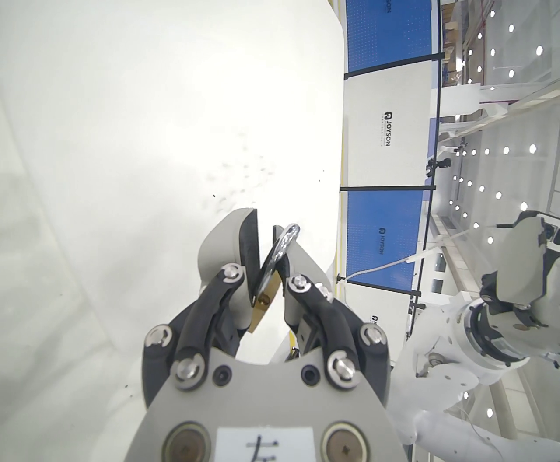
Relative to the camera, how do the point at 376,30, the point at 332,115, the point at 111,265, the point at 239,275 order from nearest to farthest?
the point at 239,275, the point at 111,265, the point at 332,115, the point at 376,30

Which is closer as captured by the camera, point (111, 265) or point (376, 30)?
point (111, 265)

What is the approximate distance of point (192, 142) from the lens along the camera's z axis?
0.153m

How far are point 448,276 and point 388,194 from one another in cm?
343.8

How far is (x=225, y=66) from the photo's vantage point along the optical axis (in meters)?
0.170

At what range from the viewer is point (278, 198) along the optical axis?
0.916ft

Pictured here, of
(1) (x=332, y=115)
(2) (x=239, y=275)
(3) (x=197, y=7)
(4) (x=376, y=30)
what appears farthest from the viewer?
(4) (x=376, y=30)

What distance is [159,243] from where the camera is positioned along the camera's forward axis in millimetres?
143

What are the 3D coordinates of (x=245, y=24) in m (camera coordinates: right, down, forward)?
(-0.025, -0.191, 0.183)

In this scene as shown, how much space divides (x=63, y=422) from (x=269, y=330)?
0.250 metres

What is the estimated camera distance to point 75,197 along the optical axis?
0.327 feet

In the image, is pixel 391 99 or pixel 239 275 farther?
pixel 391 99

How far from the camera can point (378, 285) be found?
10.175 ft

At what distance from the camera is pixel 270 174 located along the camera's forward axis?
25.3cm

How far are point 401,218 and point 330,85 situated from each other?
8.909 ft

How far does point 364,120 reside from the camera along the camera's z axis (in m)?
2.557

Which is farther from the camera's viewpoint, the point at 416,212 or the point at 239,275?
the point at 416,212

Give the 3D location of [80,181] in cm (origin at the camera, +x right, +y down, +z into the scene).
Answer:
(-9.7, -2.5, 10.1)

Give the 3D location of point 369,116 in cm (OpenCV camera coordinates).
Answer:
(120.0, -140.6, 250.8)

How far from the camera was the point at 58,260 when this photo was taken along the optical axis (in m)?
0.097

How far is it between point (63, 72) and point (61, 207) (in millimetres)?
63

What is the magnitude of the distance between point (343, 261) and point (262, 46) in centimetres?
333.5

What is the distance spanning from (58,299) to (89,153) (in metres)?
0.076
